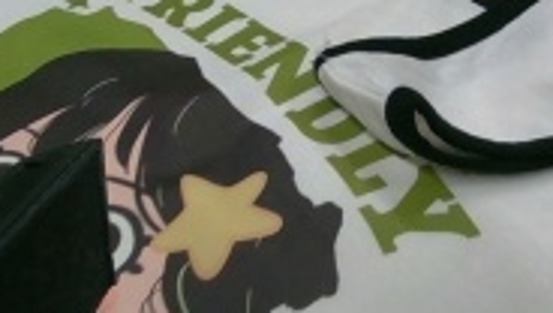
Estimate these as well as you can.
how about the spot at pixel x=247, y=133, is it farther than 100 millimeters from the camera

Yes.

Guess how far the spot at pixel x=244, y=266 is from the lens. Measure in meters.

Around 0.181 meters.

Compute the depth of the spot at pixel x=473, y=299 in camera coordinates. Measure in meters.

Its depth is about 0.170 meters.

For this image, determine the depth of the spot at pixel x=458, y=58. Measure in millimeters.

It's about 217 millimeters away.

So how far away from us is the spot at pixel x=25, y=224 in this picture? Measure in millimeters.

Close to 74 millimeters.

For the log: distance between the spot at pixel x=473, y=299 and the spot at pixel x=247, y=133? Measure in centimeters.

About 8.7 centimeters.

